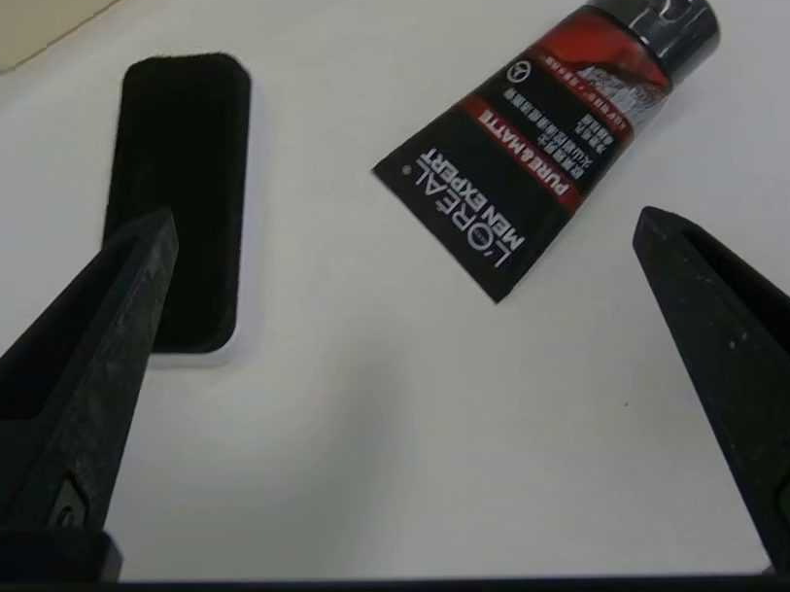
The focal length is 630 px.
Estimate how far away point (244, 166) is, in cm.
25.3
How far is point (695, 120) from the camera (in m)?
0.257
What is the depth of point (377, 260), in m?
0.259
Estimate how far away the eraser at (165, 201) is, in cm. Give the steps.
Real size ≈ 5.6 cm
Endpoints: (107, 198), (243, 206)
Apparent size = √((243 − 107)² + (206 − 198)²) = 136 px
Distance = focal length × real size ÷ apparent size = 630 × 5.6 ÷ 136 = 25.9 cm
